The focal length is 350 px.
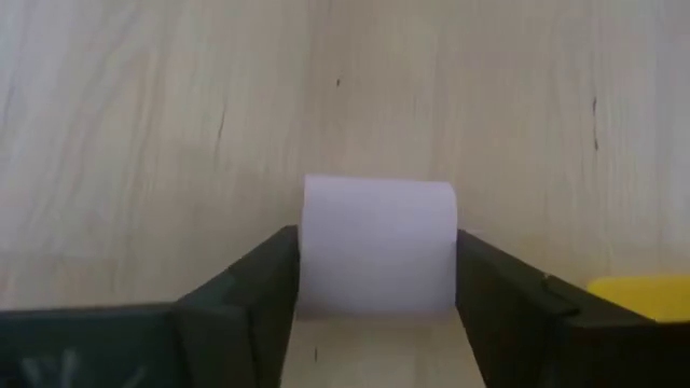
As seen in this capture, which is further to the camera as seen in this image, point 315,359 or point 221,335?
point 315,359

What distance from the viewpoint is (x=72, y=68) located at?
114mm

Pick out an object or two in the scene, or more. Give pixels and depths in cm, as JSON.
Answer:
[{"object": "small white block", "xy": [377, 246], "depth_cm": 9.6}]

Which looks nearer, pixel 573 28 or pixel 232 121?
pixel 232 121

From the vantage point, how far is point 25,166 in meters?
0.109

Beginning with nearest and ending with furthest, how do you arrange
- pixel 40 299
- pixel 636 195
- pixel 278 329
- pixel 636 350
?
pixel 636 350, pixel 278 329, pixel 40 299, pixel 636 195

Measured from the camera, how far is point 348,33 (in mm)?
127

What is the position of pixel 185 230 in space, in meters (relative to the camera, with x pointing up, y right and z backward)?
(-0.012, -0.051, -0.113)

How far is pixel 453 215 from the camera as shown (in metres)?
0.100

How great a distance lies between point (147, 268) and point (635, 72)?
19.7 cm

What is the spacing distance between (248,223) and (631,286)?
0.129m

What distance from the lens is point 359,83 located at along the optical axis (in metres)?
0.126

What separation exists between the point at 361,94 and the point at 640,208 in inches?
4.63

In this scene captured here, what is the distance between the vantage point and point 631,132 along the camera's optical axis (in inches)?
5.42

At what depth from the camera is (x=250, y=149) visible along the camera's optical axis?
0.388ft

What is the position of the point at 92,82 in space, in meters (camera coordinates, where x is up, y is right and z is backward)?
(0.036, -0.083, -0.114)

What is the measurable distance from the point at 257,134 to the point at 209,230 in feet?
0.117

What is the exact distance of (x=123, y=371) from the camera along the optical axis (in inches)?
1.43
